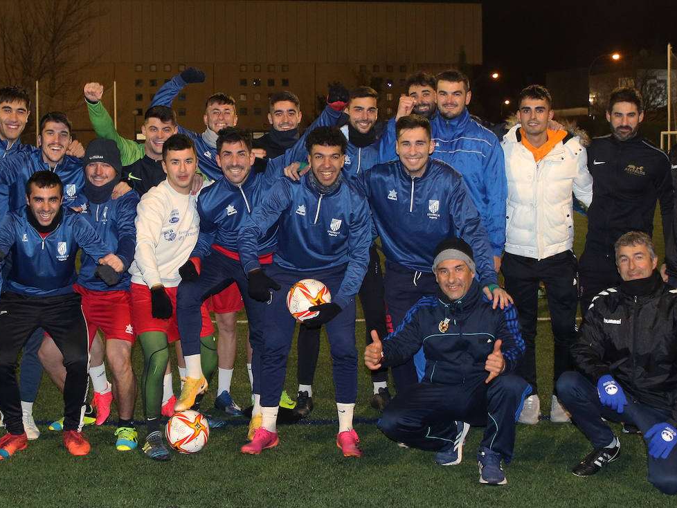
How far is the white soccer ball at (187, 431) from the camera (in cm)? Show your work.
Endpoints: (164, 431), (209, 431)
True span ≈ 27.1 cm
Span in the image = 209 - 164 = 45 px
Focal length ≈ 840 px
Distance from the camera = focal length * true span / span in the image = 840 * 27.1 / 45 = 505.9 cm
